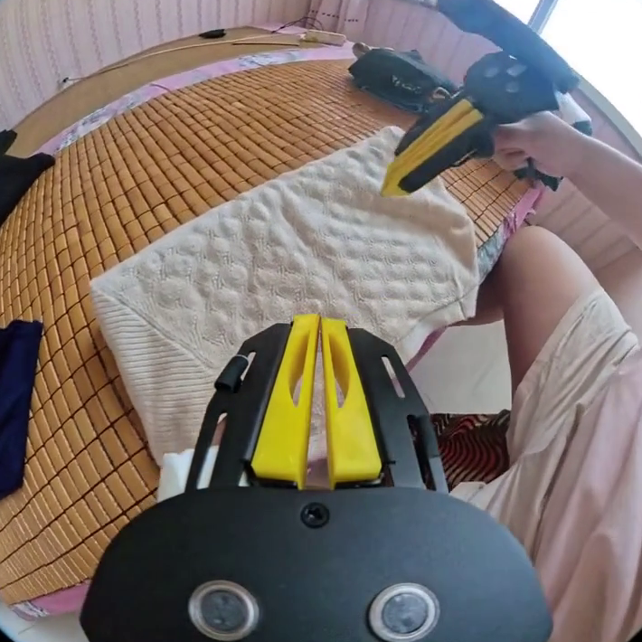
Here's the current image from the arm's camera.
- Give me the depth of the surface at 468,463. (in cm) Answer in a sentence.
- The camera is 32.5 centimeters from the surface at 468,463.
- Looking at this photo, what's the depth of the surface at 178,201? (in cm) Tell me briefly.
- 35.1 centimeters, roughly.
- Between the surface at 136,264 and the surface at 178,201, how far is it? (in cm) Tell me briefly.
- Roughly 18.2 centimeters in a straight line.
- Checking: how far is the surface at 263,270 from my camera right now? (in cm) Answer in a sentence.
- I'd estimate 27.5 centimeters.
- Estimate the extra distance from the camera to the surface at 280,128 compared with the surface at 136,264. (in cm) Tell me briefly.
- Approximately 22.8 centimeters.
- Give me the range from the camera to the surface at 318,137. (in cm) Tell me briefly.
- Looks like 45.9 centimeters.
